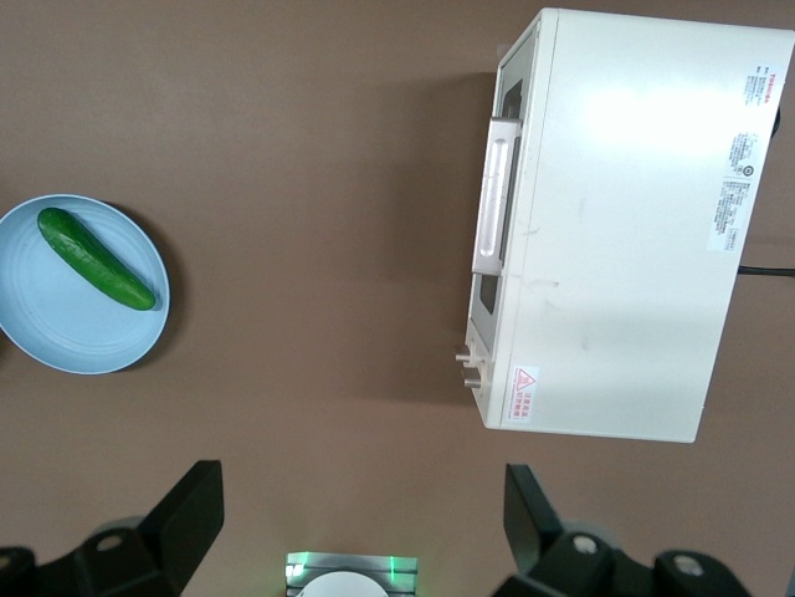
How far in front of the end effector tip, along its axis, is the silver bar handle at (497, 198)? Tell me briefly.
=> 0.272 m from the fingertips.
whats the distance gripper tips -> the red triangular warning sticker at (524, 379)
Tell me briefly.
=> It measures 0.302 m.
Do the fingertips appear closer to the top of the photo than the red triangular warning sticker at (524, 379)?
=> No.
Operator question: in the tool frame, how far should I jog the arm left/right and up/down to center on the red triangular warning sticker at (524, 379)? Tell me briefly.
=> You'd move 0.118 m to the right and 0.054 m down.
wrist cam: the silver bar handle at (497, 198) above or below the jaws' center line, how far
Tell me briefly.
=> Nudge it 0.106 m up.
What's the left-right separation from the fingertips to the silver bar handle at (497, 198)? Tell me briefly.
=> About 0.089 m to the right.
